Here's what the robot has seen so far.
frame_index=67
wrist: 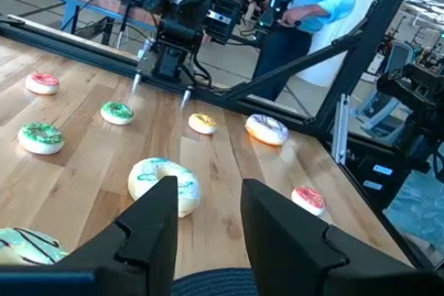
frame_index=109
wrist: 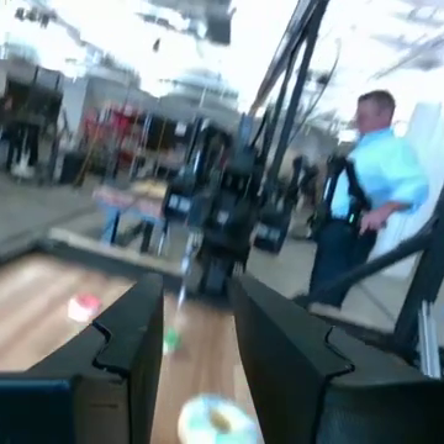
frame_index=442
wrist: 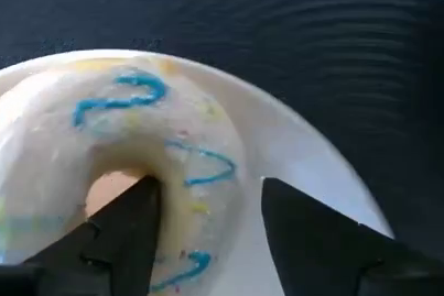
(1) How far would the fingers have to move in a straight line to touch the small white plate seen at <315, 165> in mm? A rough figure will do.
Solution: ~42 millimetres
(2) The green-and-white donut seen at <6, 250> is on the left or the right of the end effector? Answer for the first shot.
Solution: left
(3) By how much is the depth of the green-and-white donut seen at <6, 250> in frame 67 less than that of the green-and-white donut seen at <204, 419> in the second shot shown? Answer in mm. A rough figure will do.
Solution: 144 millimetres
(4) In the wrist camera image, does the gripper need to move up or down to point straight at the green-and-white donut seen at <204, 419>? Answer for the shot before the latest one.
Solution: down
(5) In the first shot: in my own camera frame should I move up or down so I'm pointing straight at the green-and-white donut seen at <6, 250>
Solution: down
